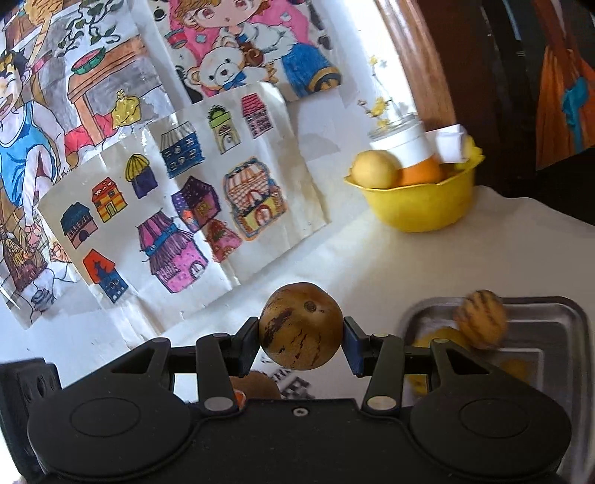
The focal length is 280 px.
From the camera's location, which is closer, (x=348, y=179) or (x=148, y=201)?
(x=148, y=201)

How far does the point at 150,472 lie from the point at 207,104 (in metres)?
0.38

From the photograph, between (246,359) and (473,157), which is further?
(473,157)

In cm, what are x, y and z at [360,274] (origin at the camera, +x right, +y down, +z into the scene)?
(8.2, 2.5, 37.8)

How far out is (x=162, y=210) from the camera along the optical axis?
1.084 feet

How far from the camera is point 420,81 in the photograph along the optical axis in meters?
0.37

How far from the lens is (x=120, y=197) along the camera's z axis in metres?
0.29

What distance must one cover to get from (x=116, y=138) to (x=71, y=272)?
191 millimetres

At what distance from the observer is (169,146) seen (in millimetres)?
309

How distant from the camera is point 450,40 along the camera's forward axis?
0.32m

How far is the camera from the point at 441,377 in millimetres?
63

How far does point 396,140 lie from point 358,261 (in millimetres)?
181

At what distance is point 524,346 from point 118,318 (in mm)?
496

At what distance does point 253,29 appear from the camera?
308 mm

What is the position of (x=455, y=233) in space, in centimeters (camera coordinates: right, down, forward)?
(22.5, -3.4, 35.8)

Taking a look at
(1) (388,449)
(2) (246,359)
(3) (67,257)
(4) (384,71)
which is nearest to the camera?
(1) (388,449)

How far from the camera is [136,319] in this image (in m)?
0.34

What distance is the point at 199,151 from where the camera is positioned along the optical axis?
335 mm

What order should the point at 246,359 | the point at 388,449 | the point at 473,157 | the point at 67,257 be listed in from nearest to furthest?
1. the point at 388,449
2. the point at 246,359
3. the point at 67,257
4. the point at 473,157

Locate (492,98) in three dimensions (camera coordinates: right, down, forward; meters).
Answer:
(0.425, -0.351, 0.431)

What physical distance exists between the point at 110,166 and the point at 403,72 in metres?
0.48

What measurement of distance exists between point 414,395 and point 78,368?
0.47 meters

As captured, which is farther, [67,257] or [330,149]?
[330,149]
